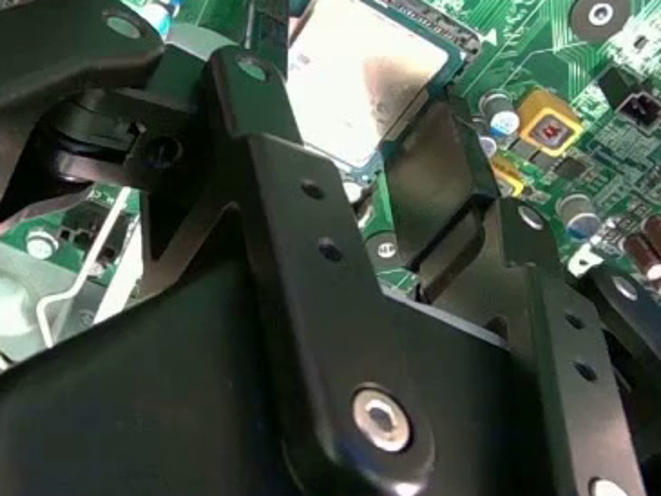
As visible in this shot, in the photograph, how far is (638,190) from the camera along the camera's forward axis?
0.571 ft

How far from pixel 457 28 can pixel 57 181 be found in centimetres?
8.3

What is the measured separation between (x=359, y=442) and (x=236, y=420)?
1.2cm

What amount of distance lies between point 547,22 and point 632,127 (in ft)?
0.115

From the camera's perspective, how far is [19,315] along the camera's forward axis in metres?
0.204

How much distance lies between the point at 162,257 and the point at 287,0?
5.6cm

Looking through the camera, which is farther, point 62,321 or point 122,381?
point 62,321

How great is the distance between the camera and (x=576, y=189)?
173mm

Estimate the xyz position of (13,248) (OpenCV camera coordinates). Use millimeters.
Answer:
(-87, 0, 193)

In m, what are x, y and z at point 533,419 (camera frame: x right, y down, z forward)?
(0.024, 0.020, 0.086)

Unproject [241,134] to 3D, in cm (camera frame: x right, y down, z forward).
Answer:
(-1.2, -1.5, 9.5)

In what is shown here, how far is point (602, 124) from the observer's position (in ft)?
0.528

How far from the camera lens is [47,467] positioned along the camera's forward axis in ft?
0.183

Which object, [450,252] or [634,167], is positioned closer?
[450,252]

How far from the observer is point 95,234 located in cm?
17.4

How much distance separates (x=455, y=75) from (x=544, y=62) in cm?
1.9

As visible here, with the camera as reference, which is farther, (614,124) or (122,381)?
(614,124)

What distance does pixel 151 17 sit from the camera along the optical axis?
0.139 metres

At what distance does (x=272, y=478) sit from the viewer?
0.065 m

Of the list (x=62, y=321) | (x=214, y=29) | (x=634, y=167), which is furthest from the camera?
(x=62, y=321)

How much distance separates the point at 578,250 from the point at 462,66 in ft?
0.214

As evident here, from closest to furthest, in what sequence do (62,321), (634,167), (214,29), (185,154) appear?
(185,154) → (214,29) → (634,167) → (62,321)

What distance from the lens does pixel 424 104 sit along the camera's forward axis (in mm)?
150
